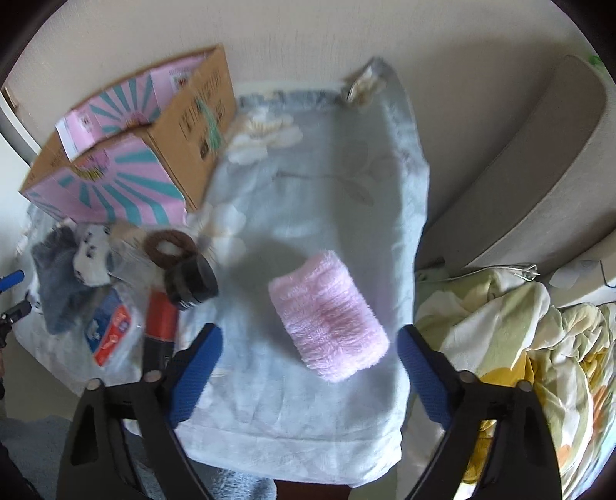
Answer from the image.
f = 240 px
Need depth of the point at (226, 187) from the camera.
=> 20 centimeters
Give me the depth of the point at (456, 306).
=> 32 centimeters
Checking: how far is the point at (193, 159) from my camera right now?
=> 17 centimeters
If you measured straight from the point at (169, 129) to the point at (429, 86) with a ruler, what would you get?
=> 27 centimeters
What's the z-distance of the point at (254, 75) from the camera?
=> 21 centimeters
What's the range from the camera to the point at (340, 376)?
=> 13 centimeters
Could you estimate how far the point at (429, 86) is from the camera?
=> 19 centimeters
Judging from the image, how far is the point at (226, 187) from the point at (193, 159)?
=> 4 centimeters
